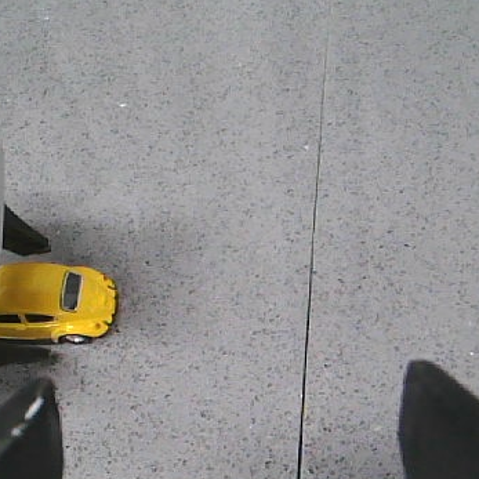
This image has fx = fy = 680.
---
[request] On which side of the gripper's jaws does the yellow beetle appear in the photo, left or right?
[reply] left
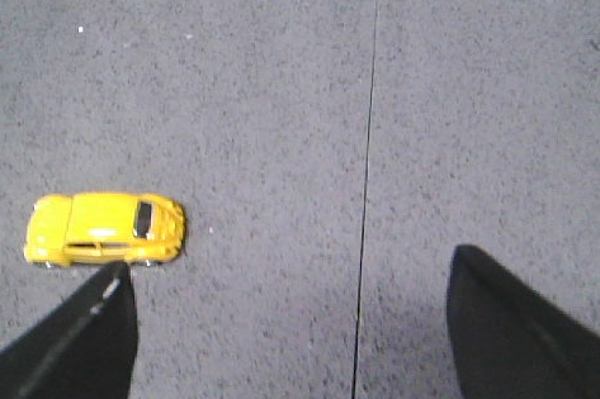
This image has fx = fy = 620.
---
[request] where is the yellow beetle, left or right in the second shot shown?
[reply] left
